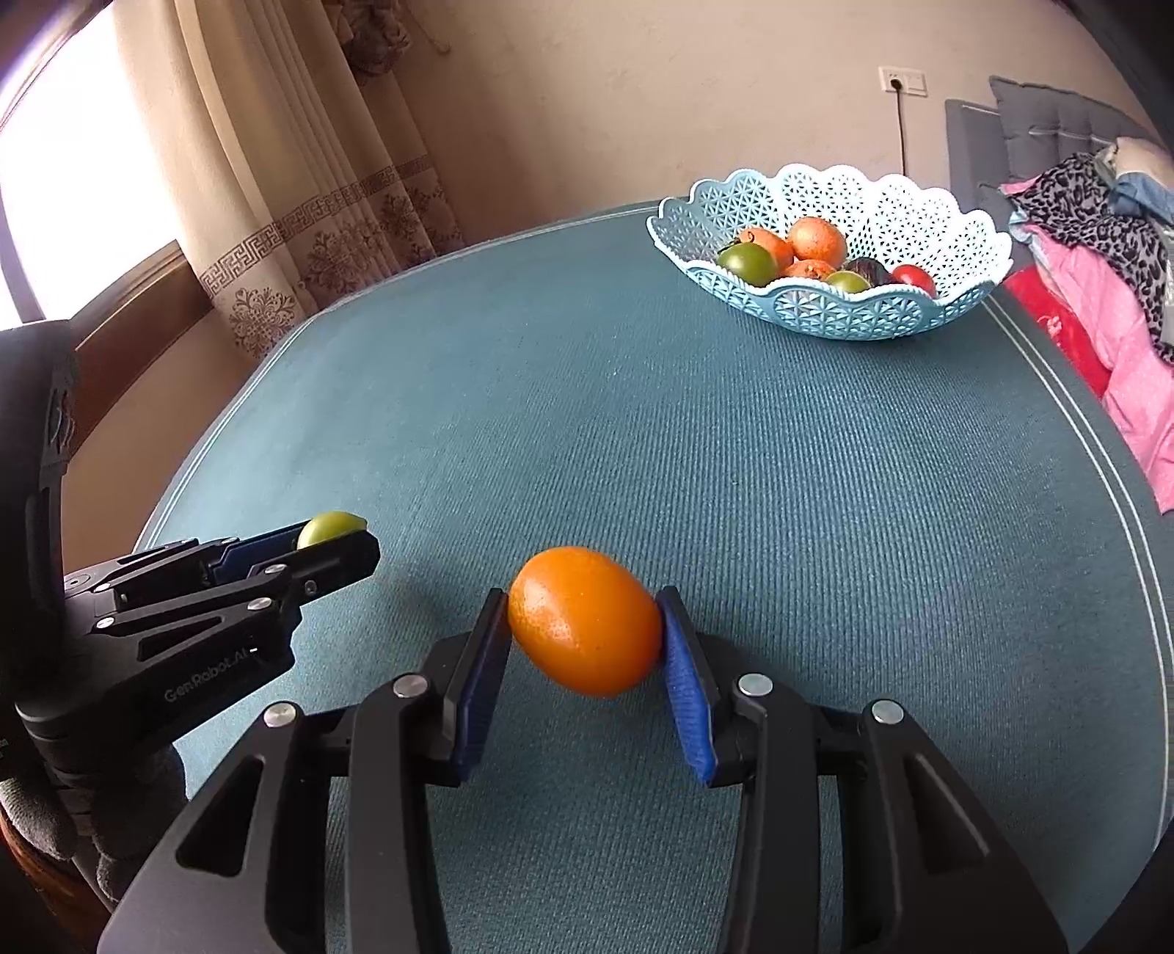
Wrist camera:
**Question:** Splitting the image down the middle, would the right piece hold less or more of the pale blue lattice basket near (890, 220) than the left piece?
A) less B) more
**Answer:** B)

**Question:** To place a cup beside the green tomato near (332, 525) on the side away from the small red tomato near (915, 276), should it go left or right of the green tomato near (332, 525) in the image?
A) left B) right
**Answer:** A)

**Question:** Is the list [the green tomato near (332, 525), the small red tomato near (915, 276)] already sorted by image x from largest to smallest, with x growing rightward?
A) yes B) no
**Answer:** B)

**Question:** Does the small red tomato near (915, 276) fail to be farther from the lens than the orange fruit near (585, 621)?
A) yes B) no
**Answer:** B)

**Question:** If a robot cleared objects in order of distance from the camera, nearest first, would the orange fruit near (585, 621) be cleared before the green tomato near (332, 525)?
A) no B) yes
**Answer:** B)

